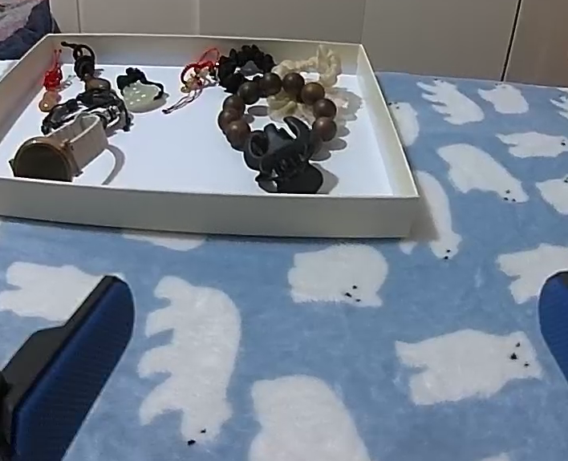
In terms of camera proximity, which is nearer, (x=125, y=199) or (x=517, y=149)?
(x=125, y=199)

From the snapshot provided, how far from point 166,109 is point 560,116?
38.3 cm

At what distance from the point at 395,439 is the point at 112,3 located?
1.16 m

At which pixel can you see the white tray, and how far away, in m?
[172, 210], 0.290 m

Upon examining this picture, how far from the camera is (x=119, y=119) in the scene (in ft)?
1.27

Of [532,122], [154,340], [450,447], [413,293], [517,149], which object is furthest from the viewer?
[532,122]

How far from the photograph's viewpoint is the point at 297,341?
0.25 meters

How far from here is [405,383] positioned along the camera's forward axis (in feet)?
0.77

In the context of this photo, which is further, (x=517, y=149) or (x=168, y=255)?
(x=517, y=149)

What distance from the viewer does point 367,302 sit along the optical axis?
0.27m

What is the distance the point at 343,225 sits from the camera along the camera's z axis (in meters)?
0.30

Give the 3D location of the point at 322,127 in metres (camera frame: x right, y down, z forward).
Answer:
(0.029, -0.078, 0.368)

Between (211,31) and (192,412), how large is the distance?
107.2 cm

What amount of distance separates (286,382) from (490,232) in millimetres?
174

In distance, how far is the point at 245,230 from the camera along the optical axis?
0.30 m

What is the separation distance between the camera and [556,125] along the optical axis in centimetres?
42.1

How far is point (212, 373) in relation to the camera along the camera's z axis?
0.23 meters

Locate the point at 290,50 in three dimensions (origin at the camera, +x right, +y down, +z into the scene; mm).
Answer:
(4, -175, 459)
